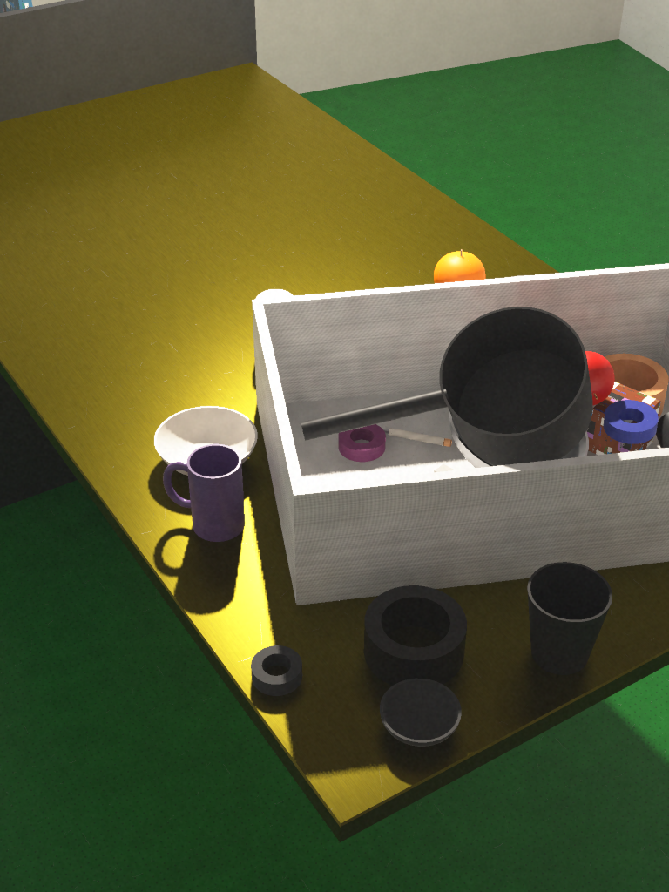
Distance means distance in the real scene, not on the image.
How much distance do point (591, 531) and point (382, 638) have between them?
292 mm

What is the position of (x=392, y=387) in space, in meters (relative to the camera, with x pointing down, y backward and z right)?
(-0.083, -1.809, 0.082)

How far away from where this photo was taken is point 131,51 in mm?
2591

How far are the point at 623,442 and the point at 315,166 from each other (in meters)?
0.995

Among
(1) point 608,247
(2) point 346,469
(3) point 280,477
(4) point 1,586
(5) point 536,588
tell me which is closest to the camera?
(5) point 536,588

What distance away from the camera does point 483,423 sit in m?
1.552

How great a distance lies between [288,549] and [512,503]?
272 millimetres

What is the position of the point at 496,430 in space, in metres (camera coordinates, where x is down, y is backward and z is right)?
(-0.018, -1.543, 0.196)

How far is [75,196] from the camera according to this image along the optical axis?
7.480 feet

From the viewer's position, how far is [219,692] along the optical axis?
260.2cm

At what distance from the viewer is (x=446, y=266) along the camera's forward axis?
1967 millimetres

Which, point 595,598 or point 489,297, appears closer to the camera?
point 595,598

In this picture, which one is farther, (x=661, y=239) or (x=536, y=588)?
(x=661, y=239)

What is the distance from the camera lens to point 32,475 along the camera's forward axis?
3.041 m

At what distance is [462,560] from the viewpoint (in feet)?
4.904

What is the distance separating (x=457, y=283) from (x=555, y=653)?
22.23 inches

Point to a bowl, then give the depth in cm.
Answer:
(204, 431), 173.1 cm

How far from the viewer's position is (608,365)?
5.385ft
